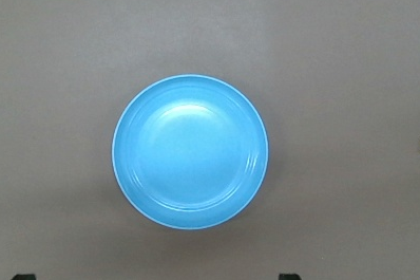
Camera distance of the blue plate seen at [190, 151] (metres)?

Approximately 0.537 metres.

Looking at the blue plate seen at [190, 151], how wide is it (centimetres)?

Somewhere near 19.8 centimetres.

